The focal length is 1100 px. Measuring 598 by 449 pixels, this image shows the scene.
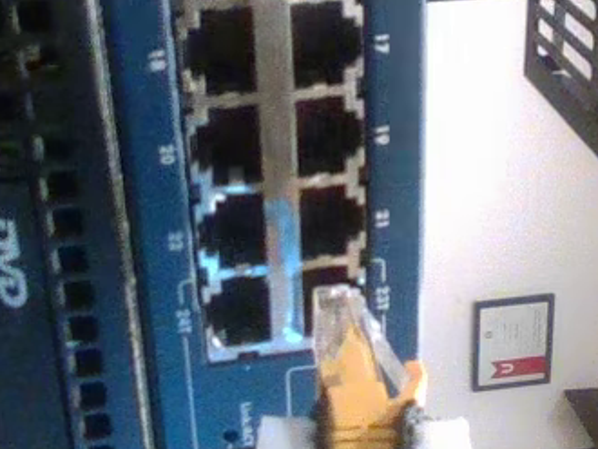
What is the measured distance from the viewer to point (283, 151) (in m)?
0.162

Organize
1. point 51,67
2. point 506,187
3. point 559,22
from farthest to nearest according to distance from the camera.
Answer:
point 506,187, point 559,22, point 51,67

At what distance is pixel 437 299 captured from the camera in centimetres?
435.2

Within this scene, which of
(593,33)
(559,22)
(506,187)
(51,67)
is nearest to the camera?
(51,67)

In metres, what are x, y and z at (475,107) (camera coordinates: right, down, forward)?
(0.627, -0.416, 3.881)

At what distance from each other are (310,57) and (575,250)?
430.1 cm

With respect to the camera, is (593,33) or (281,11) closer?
(281,11)

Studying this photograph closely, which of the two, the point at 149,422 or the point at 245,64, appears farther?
the point at 149,422

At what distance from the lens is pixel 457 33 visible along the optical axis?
12.270ft

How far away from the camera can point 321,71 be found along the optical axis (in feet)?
0.520

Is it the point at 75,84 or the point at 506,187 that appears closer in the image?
the point at 75,84

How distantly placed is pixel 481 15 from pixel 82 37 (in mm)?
3691

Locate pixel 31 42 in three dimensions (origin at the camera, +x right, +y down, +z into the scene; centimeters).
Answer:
(-3.3, -2.3, 14.0)

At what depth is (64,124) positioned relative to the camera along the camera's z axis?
146 mm

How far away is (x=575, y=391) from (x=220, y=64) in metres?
4.813

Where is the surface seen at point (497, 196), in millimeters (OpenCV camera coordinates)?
(743, -105, 4093)

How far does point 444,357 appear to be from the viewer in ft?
14.912

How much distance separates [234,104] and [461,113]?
12.444ft

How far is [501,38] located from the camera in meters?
3.766

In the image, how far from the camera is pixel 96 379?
0.164 meters

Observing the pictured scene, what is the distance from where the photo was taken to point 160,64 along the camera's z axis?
15.3 centimetres

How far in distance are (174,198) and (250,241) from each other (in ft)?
0.045

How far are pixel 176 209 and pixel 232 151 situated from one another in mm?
12
